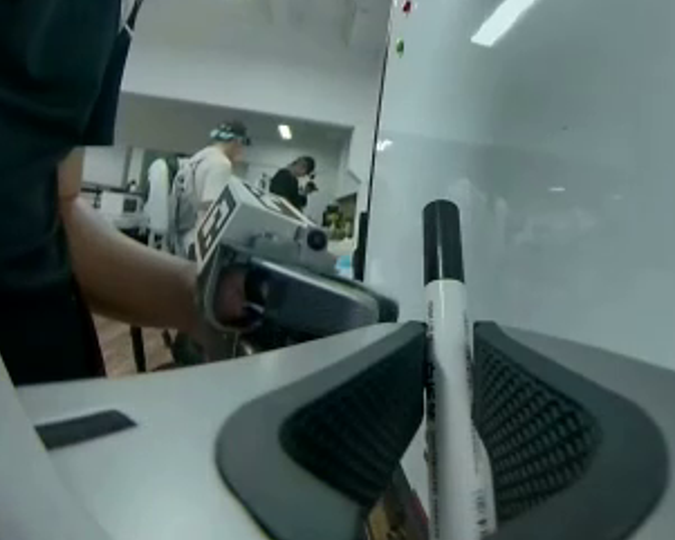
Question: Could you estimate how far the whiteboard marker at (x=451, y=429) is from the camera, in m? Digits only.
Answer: 0.111

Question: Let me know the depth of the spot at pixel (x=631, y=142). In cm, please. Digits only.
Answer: 12.0

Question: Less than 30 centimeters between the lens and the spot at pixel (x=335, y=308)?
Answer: Yes.

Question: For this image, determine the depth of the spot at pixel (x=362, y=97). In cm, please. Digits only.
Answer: 402.7

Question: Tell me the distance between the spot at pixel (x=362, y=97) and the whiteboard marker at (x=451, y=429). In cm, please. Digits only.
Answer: 451.0

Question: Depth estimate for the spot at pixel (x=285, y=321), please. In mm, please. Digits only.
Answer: 230

